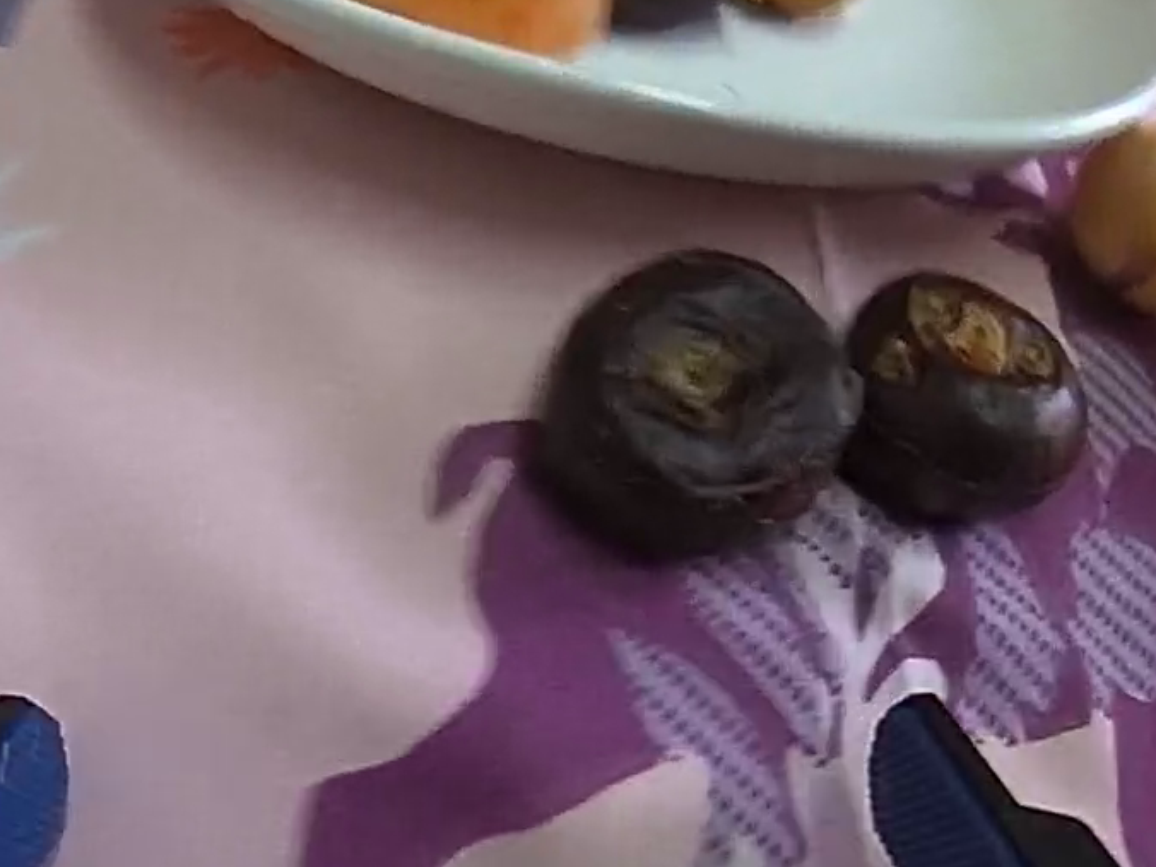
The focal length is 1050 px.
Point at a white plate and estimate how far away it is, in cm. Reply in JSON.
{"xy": [1016, 19], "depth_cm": 21.2}
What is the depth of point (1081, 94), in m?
0.18
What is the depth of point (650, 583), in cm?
13.6
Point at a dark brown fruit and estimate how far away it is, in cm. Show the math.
Location: (703, 397)
Edges: (580, 524), (802, 302)
Apparent size = √((802 − 580)² + (524 − 302)²) = 314 px
True size ≈ 4.3 cm
Distance from the camera = focal length × true size / apparent size = 1050 × 4.3 / 314 = 14.4 cm
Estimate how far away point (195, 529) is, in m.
0.13
